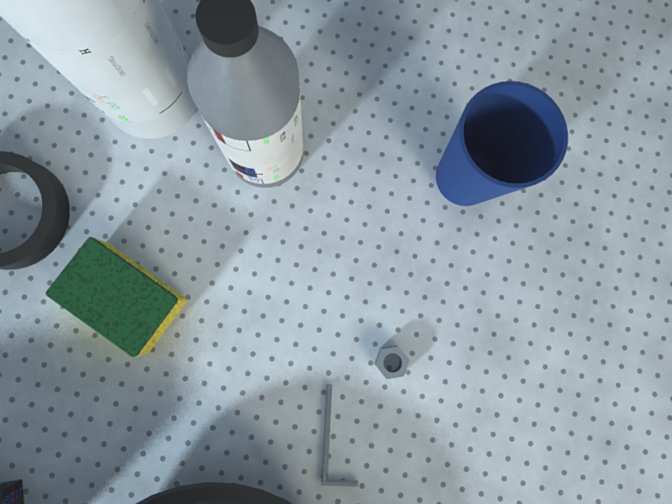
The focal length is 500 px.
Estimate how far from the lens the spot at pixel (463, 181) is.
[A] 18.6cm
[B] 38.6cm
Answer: B
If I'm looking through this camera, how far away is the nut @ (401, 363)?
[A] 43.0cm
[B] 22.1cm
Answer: A
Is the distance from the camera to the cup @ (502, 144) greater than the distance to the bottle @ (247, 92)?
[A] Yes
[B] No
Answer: A
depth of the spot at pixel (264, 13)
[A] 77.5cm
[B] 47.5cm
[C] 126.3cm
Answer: B
